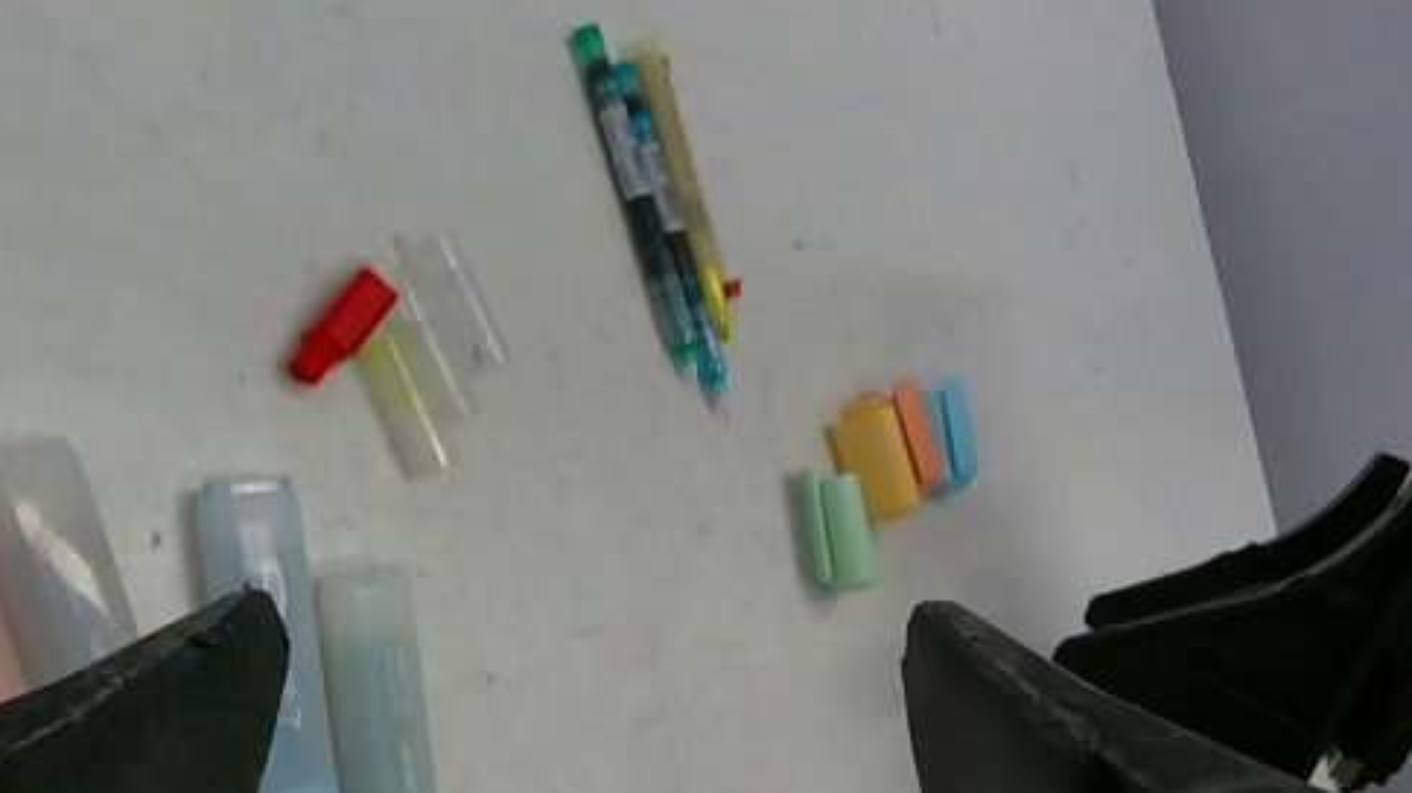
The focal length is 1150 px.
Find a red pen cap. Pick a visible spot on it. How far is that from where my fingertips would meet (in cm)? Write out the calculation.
Where the fingertips would meet: at (587, 623), depth: about 14.9 cm
Red pen cap: at (369, 295), depth: about 29.1 cm
Forward = object depth - fingertip depth = 29.1 - 14.9 = 14.2 cm
Right of the fingertips: about -6.1 cm
Down from the fingertips: about -6.7 cm
Distance = sqrt(forward^2 + right^2 + down^2) = sqrt(14.2^2 + (-6.1)^2 + (-6.7)^2) = 16.8 cm
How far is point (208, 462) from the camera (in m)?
0.271
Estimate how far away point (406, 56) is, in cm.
33.1
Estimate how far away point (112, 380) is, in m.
0.259
